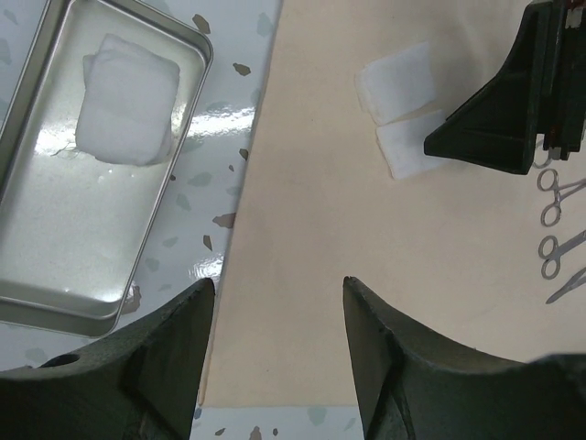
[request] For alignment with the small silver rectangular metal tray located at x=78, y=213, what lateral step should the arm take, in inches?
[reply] Left 5.3 in.
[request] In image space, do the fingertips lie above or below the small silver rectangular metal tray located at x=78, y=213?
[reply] Below.
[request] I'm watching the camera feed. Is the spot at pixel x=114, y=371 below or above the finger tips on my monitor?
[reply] Below.
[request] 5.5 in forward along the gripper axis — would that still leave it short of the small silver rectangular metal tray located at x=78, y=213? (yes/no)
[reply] No.
